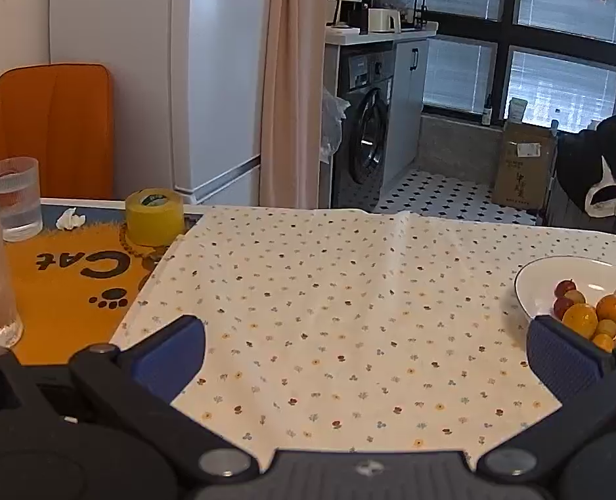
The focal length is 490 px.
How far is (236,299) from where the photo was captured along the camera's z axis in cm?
52.6

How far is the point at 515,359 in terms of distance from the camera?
1.448 feet

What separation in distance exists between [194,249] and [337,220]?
22.2cm

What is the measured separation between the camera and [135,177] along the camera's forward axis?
3.890 feet

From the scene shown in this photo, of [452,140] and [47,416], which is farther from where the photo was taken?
[452,140]

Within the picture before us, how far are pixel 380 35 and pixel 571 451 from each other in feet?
6.911

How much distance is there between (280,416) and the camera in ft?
1.236

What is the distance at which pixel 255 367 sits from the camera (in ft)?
1.399

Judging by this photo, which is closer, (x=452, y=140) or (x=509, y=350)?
(x=509, y=350)

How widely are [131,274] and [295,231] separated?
0.758 feet

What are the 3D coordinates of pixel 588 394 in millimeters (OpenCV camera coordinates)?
(47, 26, 72)

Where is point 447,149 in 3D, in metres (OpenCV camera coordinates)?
(0.872, -0.630, 2.941)

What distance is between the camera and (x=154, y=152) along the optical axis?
113.7 cm

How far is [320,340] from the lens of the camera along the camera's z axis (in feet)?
1.550

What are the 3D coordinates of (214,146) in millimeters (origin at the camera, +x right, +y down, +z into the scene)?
(-239, -256, 1202)

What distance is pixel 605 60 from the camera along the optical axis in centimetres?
232.2

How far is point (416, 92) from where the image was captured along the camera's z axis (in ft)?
8.828

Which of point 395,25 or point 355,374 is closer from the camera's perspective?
point 355,374

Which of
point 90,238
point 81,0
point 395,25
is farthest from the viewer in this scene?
point 395,25

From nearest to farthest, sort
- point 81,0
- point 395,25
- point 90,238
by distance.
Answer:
point 90,238 < point 81,0 < point 395,25

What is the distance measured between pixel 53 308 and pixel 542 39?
9.498ft

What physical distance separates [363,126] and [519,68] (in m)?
1.340

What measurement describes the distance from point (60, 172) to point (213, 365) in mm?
890
